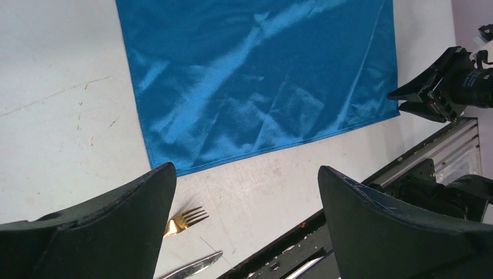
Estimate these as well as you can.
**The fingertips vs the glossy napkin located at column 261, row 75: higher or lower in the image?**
lower

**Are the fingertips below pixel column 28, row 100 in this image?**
yes

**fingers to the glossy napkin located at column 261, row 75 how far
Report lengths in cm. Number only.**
24.7

